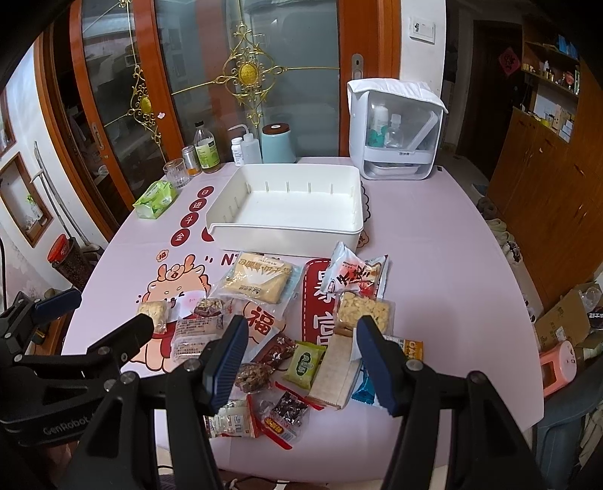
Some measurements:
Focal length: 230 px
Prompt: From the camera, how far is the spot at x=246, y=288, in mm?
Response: I'd say 377mm.

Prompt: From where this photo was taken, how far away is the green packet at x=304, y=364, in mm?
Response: Somewhere near 317mm.

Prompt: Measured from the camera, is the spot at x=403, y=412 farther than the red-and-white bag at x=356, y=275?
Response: No

